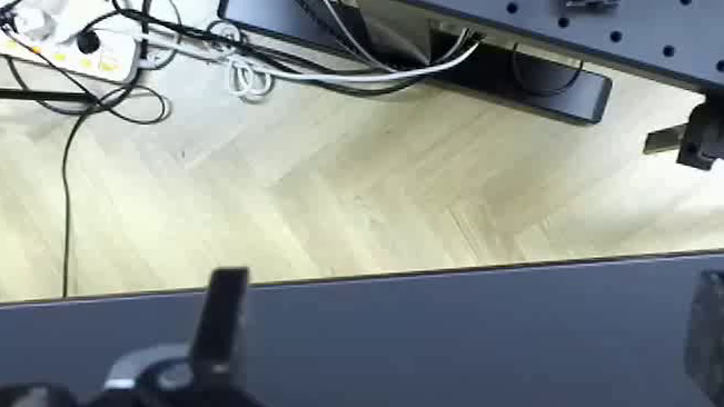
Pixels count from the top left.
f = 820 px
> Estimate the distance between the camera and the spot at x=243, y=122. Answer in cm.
134
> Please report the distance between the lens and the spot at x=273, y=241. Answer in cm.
133
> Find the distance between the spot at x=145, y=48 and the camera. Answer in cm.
131
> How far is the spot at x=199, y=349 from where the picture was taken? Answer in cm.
12
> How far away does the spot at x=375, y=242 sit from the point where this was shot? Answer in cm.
131
